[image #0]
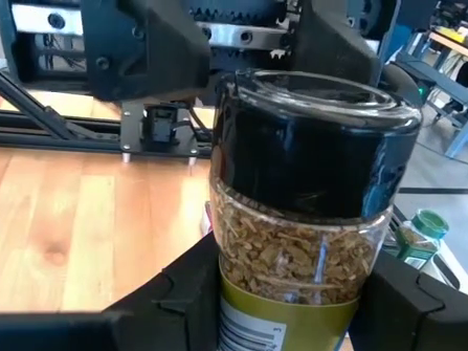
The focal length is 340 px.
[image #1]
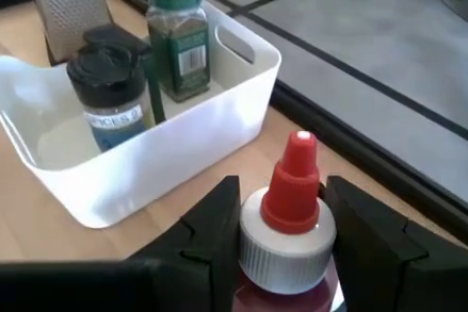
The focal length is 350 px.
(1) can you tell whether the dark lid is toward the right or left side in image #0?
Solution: right
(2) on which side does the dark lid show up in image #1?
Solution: left
